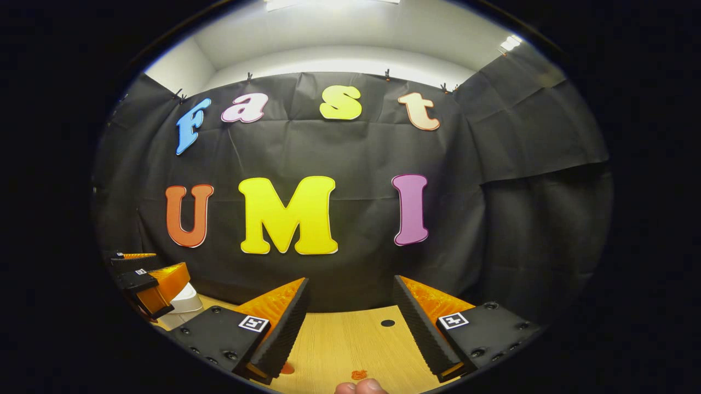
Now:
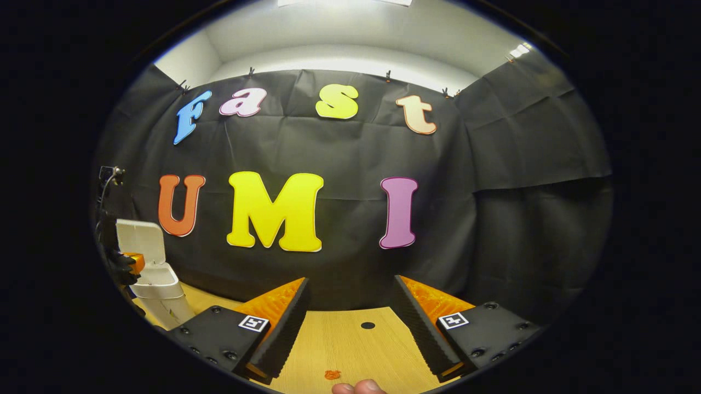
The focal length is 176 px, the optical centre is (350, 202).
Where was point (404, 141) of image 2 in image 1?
[410, 138]
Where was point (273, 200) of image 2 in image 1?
[285, 205]
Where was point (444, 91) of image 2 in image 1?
[443, 86]
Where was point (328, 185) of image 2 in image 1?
[340, 186]
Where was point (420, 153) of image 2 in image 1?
[427, 149]
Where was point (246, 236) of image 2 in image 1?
[260, 243]
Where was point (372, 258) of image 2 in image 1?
[388, 255]
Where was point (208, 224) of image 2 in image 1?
[221, 233]
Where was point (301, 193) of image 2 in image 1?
[314, 196]
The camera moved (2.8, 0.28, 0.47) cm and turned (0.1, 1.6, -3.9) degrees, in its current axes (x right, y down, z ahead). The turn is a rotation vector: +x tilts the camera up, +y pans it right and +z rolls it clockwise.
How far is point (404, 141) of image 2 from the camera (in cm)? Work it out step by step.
Match in image 1: (410, 138)
Lens distortion: too large to triangulate
Depth by eye: about 70.5 cm
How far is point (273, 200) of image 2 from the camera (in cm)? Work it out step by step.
Match in image 1: (285, 205)
Lens distortion: small
Without the rotation = (285, 205) rotated by (-0.1, -1.6, 3.9) degrees = (279, 201)
Shift in x = 279 - 273 = 6 px, too small to triangulate
Depth by eye: about 56.7 cm
